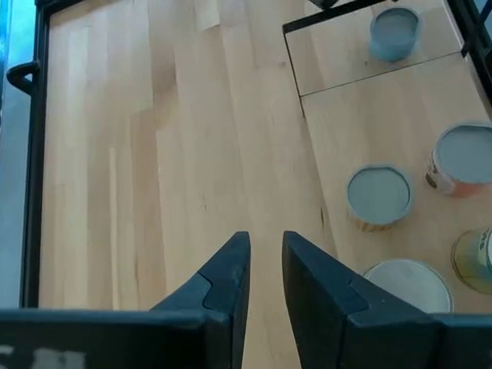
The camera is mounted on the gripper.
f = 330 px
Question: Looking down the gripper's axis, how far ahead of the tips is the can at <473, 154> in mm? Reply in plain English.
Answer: 214mm.

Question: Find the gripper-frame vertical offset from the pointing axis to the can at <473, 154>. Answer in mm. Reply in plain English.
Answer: Shift 23mm down.

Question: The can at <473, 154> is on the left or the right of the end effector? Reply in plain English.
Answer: I'm going with right.

